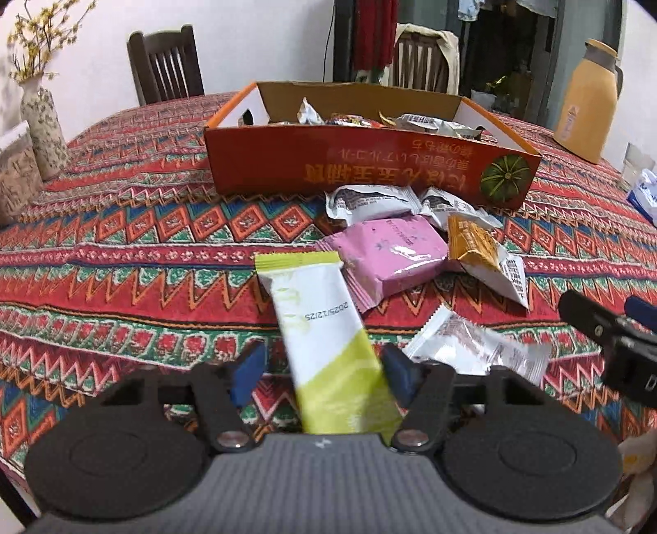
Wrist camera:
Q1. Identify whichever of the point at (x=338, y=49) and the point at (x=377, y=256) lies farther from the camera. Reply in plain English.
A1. Between the point at (x=377, y=256) and the point at (x=338, y=49), the one that lies farther from the camera is the point at (x=338, y=49).

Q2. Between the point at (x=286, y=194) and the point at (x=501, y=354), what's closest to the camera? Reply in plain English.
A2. Between the point at (x=286, y=194) and the point at (x=501, y=354), the one that comes first in depth is the point at (x=501, y=354).

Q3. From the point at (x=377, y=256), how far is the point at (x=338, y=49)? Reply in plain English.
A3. In the real scene, the point at (x=377, y=256) and the point at (x=338, y=49) are separated by 1.82m, point to point.

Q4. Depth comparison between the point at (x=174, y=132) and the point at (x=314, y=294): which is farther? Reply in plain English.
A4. Of the pair the point at (x=174, y=132) and the point at (x=314, y=294), the one farther out is the point at (x=174, y=132).

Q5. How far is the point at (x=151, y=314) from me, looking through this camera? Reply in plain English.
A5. In this image, the depth of the point at (x=151, y=314) is roughly 0.18m.

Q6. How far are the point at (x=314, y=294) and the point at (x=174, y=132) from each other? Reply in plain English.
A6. The distance of the point at (x=314, y=294) from the point at (x=174, y=132) is about 0.43m.

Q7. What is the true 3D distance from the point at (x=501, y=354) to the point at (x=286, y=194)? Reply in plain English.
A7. Measured in 3D, the distance from the point at (x=501, y=354) to the point at (x=286, y=194) is 0.22m.

